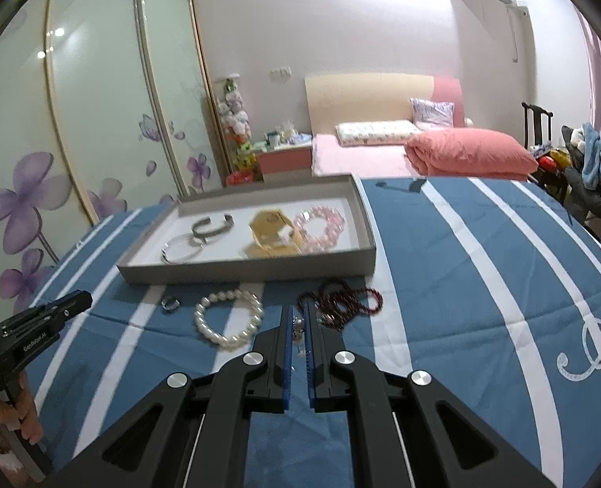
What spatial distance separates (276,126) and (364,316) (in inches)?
86.72

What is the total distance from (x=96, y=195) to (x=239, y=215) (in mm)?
966

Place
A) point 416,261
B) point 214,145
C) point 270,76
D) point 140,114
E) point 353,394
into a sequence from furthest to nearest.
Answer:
point 214,145
point 270,76
point 140,114
point 416,261
point 353,394

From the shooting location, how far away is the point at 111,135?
88.2cm

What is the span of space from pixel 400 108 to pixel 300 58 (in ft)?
3.198

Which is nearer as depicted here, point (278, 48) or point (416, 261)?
point (416, 261)

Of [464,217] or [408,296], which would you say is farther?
[464,217]

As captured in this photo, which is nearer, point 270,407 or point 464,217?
point 270,407

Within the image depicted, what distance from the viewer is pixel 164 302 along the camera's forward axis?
243 millimetres

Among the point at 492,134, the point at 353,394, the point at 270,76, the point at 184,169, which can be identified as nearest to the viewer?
the point at 353,394

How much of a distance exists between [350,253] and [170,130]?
5.435 feet

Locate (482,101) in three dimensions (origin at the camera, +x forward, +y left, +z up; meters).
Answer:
(1.623, -1.801, 1.421)

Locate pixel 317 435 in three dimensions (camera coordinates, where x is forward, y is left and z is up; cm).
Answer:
(12.4, -1.1, -12.4)

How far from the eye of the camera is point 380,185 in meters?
0.410

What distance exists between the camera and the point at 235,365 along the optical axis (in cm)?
6.8

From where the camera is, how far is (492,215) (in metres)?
0.290

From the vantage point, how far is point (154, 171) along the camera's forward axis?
1.274 metres

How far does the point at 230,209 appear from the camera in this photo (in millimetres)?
408

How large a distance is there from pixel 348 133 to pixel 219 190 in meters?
1.521

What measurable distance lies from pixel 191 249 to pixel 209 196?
12.9cm

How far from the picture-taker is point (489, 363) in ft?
0.435

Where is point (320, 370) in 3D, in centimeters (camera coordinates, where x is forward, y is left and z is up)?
(7.0, -0.6, -3.9)

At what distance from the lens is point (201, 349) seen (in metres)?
0.192
